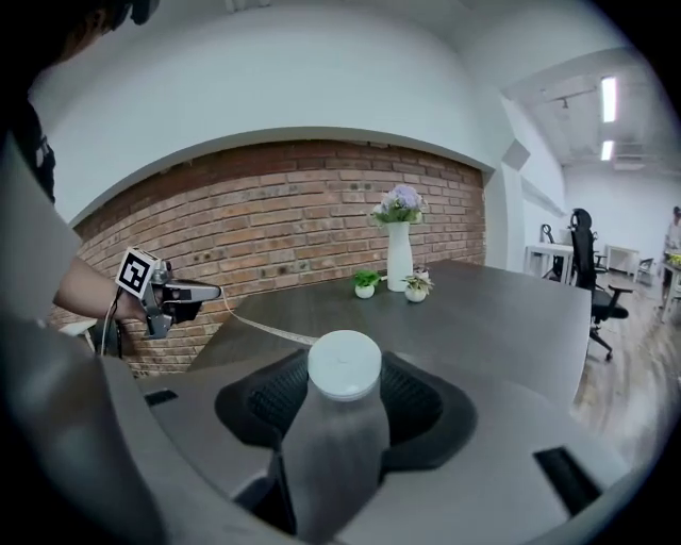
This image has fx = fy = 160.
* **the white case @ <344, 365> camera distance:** 9.3 cm.
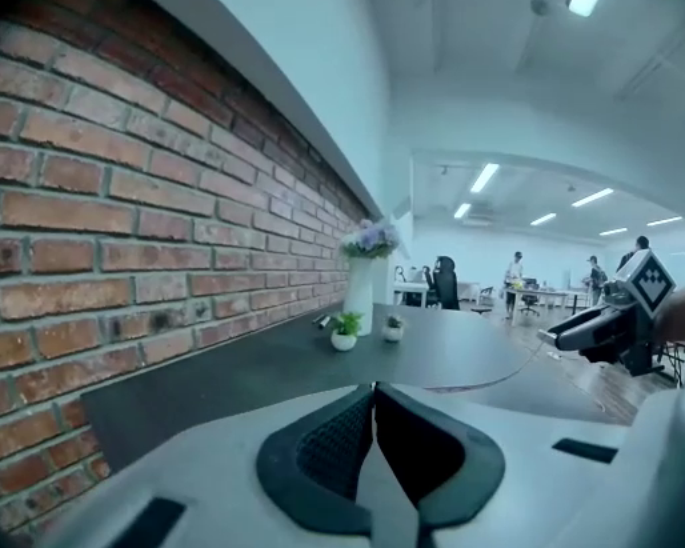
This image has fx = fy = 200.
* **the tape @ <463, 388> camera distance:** 29.2 cm.
